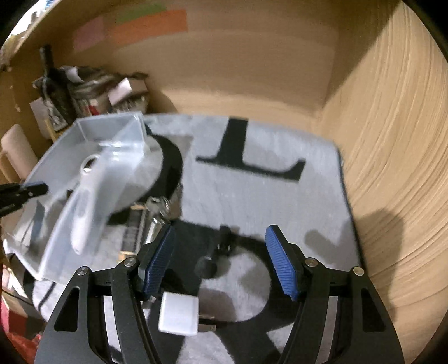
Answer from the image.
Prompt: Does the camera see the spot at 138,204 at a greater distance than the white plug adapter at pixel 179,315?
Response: Yes.

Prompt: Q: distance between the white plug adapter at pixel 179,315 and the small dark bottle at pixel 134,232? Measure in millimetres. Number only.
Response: 105

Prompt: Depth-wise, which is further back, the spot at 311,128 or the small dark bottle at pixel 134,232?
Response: spot at 311,128

